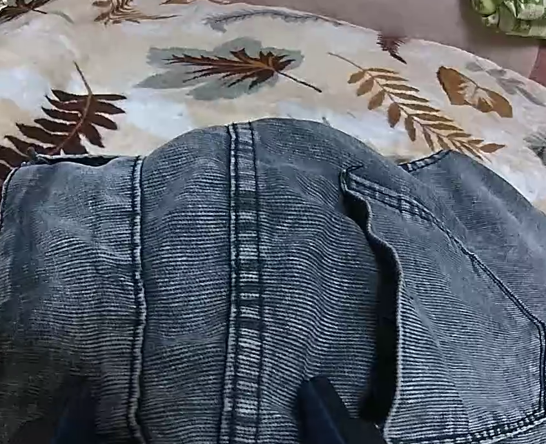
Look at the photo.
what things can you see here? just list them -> grey ribbed garment, leaf-print fabric, green patterned item, dark gripper tips
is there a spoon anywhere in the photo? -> no, there's no spoon
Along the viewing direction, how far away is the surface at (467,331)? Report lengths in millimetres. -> about 146 millimeters
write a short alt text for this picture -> a grey ribbed garment with dark stitching lies on a cream fabric printed with autumn leaves.
